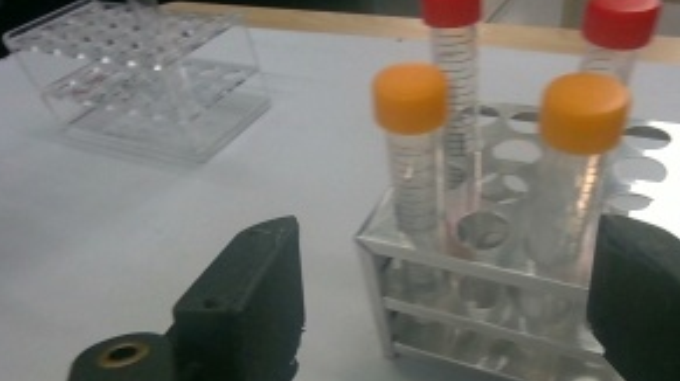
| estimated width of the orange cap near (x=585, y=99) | 20 mm. |
